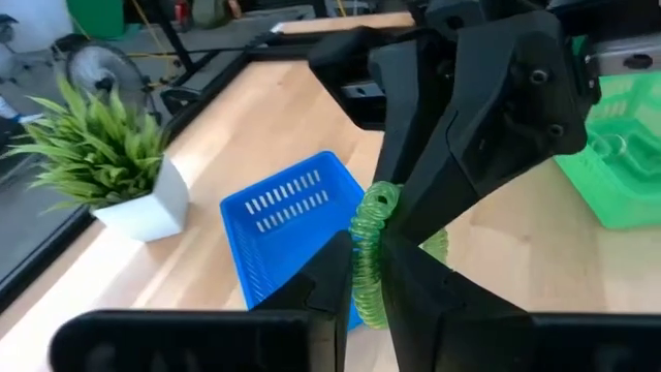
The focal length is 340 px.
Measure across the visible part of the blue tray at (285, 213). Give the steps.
Physical size ≈ 12.1 cm
Edge pixels: (233, 257), (346, 170)
Size in the image = √((346 − 233)² + (257 − 170)²) = 143 px
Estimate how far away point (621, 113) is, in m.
0.341
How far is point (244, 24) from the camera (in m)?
3.522
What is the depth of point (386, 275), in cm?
10.2
